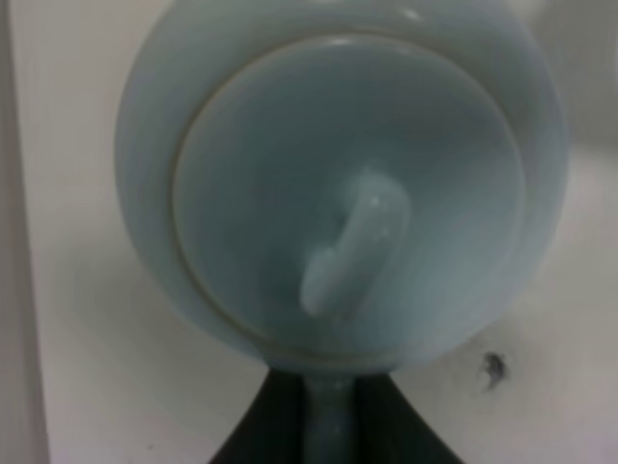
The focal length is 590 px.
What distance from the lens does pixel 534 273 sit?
181mm

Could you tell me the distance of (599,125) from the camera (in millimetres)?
171

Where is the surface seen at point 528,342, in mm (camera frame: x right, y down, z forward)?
(69, 36, 186)

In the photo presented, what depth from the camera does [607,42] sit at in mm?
169

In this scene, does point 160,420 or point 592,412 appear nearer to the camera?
point 592,412

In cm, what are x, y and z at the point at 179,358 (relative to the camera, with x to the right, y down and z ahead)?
(-5.0, 5.0, 23.1)

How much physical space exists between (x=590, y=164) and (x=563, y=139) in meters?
0.01

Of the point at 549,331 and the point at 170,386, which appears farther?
the point at 170,386

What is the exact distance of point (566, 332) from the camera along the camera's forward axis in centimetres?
18.1

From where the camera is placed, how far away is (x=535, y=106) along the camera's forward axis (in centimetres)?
17.5

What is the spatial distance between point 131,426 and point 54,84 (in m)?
0.14

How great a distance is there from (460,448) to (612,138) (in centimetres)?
10.9

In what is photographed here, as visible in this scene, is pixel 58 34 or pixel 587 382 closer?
pixel 587 382

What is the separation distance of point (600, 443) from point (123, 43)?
214mm

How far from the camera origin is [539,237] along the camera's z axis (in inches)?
7.04

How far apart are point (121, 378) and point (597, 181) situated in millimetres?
193

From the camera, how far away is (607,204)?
0.17 metres

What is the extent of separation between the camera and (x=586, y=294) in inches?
6.99

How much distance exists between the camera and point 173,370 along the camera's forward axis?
9.18 inches

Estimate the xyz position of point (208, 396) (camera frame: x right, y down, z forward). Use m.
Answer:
(-0.038, 0.064, 0.228)

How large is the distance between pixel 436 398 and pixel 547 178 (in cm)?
8.1
